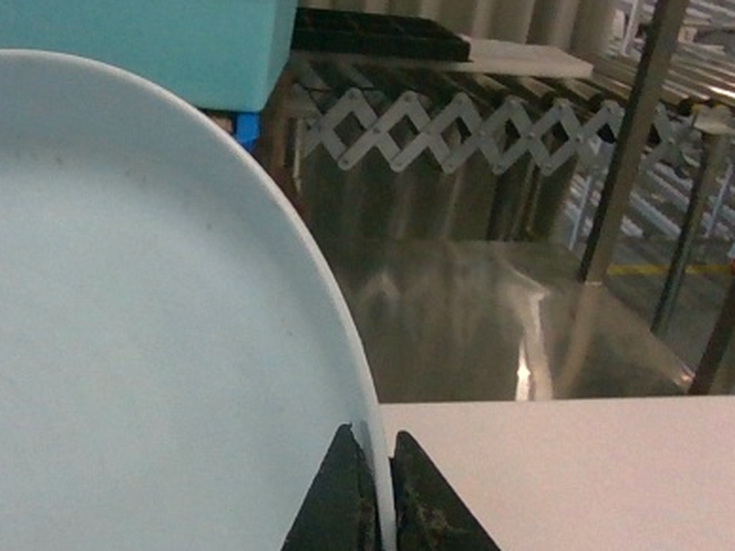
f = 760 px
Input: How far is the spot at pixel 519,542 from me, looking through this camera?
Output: 0.51 m
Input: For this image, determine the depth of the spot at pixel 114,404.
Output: 0.12 m
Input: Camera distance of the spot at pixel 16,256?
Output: 0.13 m
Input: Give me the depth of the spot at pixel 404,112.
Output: 1.56 m
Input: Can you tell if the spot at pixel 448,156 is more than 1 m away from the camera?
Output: yes
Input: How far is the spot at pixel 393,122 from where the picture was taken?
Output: 1.55 m
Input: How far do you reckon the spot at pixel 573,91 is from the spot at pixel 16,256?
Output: 1.77 m
